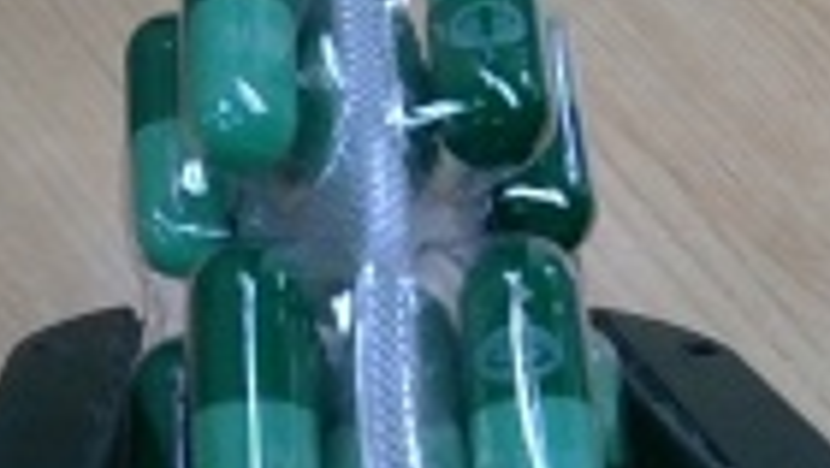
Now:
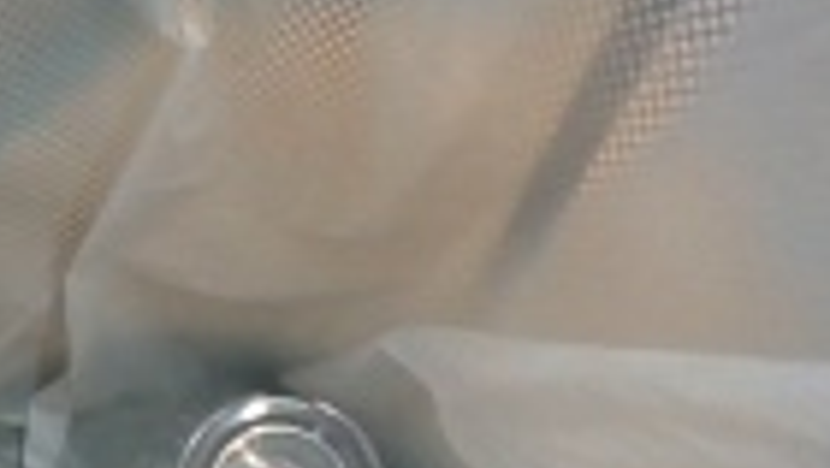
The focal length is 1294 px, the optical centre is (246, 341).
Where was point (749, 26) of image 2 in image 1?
out of view
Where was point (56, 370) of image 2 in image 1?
out of view
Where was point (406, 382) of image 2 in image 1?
out of view
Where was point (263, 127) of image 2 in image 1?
out of view
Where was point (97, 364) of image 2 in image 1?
out of view
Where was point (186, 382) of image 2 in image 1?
out of view
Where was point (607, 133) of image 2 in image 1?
out of view
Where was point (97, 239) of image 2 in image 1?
out of view
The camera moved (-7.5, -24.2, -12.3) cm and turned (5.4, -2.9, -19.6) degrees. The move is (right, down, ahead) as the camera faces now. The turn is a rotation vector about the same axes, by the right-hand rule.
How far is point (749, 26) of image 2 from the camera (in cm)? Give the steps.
In image 1: out of view, so can't triangulate
Depth ≈ 20.1 cm
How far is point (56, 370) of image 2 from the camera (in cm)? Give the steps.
In image 1: out of view, so can't triangulate
Depth ≈ 36.6 cm
